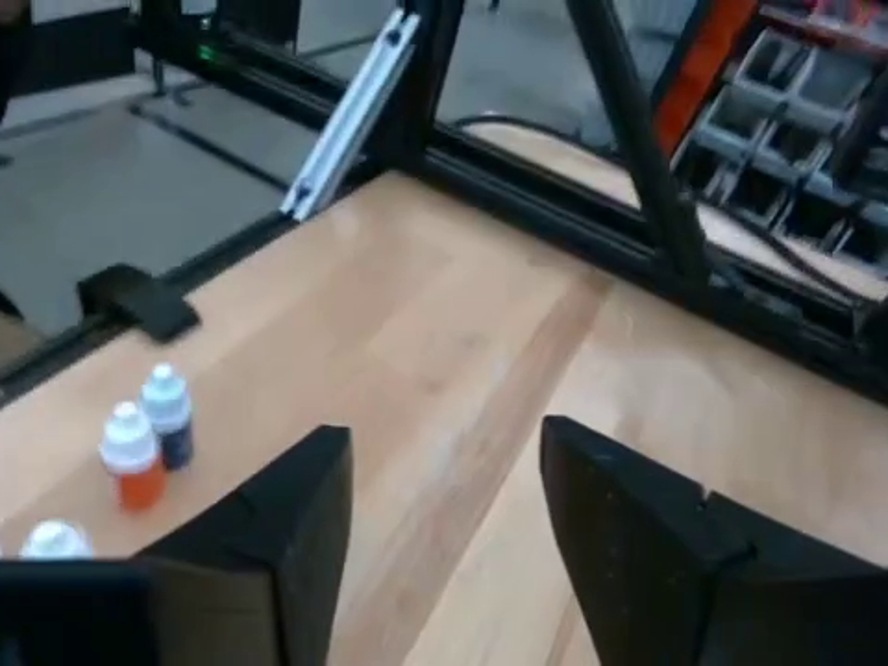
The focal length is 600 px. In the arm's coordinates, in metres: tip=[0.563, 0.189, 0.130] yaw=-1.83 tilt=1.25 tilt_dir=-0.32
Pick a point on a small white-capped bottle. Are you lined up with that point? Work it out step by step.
Small white-capped bottle: at (163, 389)
Where the gripper would land if it went straight down: below the picture
Error right in the picture ≈ -0.077 m
Error up in the picture ≈ 0.077 m
Picture right, in the arm's axes = (cos(yaw), sin(yaw)) = (cos(-1.83), sin(-1.83)) = (-0.256, -0.967)
Picture up, in the arm's axes = (-sin(yaw), cos(yaw)) = (0.967, -0.256)
Move = error right * picture right + error up * picture up = -0.077 * (-0.256, -0.967) + 0.077 * (0.967, -0.256) = (0.094, 0.055) m
New position = tip + move = (0.563, 0.189) + (0.094, 0.055) = (0.657, 0.244) m
Distance to move = sqrt(0.094^2 + 0.055^2) = 0.109 m
Lined up (within 0.02 m)? 0.109 >= 0.02, so no
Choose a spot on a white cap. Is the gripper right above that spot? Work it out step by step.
White cap: at (132, 443)
Where the gripper would land if it went straight down: below the picture
Error right in the picture ≈ -0.082 m
Error up in the picture ≈ 0.058 m
Picture right, in the arm's axes = (cos(yaw), sin(yaw)) = (cos(-1.83), sin(-1.83)) = (-0.256, -0.967)
Picture up, in the arm's axes = (-sin(yaw), cos(yaw)) = (0.967, -0.256)
Move = error right * picture right + error up * picture up = -0.082 * (-0.256, -0.967) + 0.058 * (0.967, -0.256) = (0.077, 0.064) m
New position = tip + move = (0.563, 0.189) + (0.077, 0.064) = (0.640, 0.253) m
Distance to move = sqrt(0.077^2 + 0.064^2) = 0.100 m
Lined up (within 0.02 m)? 0.100 >= 0.02, so no
